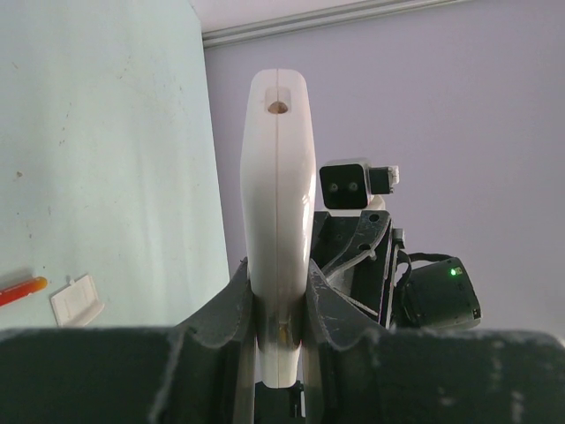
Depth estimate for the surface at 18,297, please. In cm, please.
The camera sees the surface at 18,297 at a depth of 23.3 centimetres.
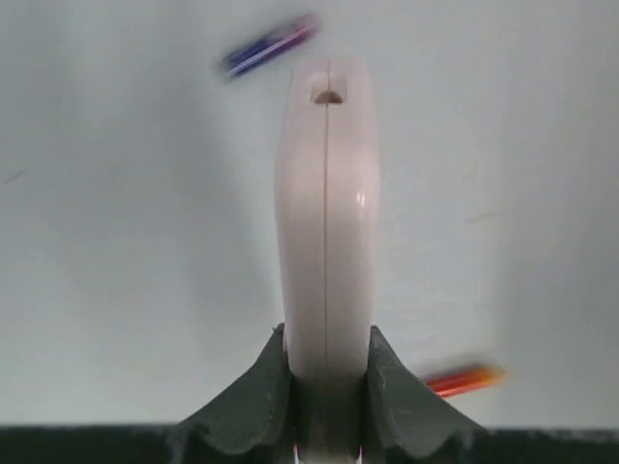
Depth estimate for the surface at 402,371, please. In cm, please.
The camera sees the surface at 402,371 at a depth of 10.7 centimetres.
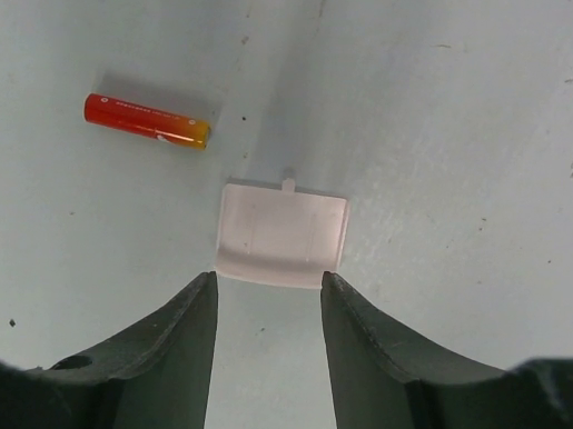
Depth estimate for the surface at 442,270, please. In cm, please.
The camera sees the surface at 442,270 at a depth of 17.8 centimetres.
